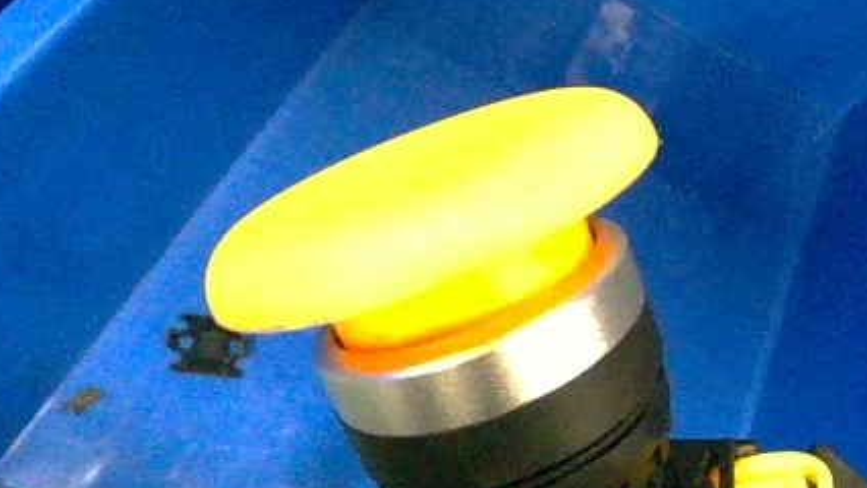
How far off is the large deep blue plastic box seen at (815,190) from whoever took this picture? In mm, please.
About 534 mm.
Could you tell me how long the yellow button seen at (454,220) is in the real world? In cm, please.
About 4.1 cm.
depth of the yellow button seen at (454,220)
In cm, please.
About 6.4 cm.
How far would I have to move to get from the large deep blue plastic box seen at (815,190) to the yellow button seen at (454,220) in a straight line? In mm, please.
About 506 mm.
